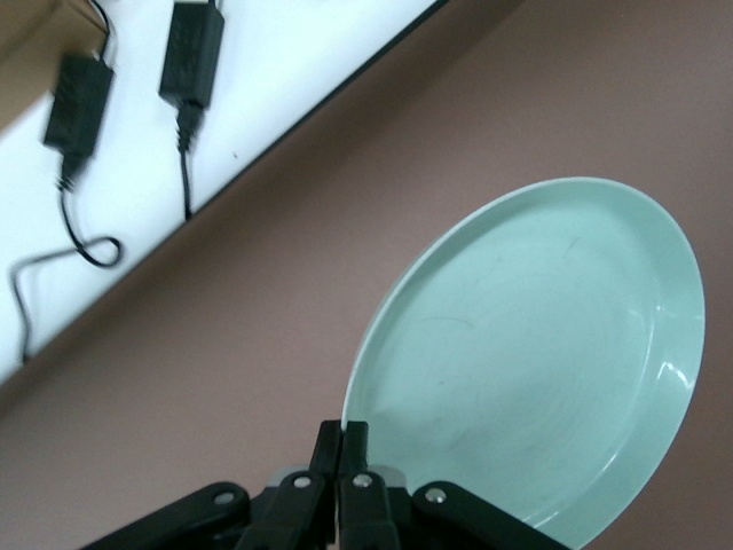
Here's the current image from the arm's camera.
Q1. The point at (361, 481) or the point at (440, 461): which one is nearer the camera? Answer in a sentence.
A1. Between the point at (361, 481) and the point at (440, 461), the one closer to the camera is the point at (361, 481).

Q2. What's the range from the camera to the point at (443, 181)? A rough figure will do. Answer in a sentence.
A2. The depth of the point at (443, 181) is 42 cm.

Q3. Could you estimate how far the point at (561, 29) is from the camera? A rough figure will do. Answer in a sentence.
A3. The camera sees the point at (561, 29) at a depth of 41 cm.

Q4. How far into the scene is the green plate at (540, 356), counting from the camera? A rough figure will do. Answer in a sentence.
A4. The camera's distance to the green plate at (540, 356) comes out to 18 cm.

